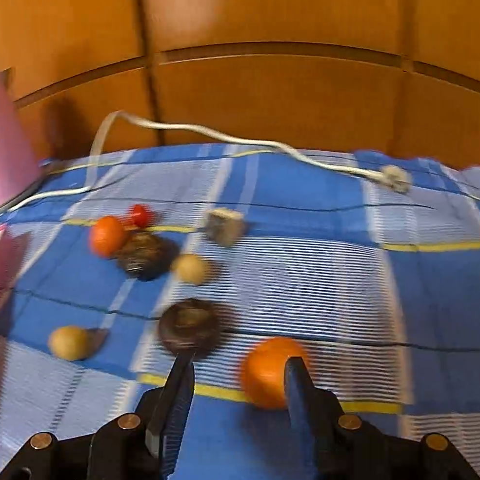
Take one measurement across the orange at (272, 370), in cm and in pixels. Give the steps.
Real size ≈ 3.9 cm
Edge pixels: (253, 403), (291, 338)
Size in the image = √((291 - 253)² + (403 - 338)²) = 75 px
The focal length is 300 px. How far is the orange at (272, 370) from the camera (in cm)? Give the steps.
Distance = focal length · real size / size in the image = 300 · 3.9 / 75 = 15.6 cm
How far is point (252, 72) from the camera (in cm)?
35.4
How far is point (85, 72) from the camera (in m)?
0.368
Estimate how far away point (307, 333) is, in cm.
19.5
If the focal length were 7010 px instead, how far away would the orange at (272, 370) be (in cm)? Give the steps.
Distance = focal length · real size / size in the image = 7010 · 3.9 / 75 = 364.5 cm
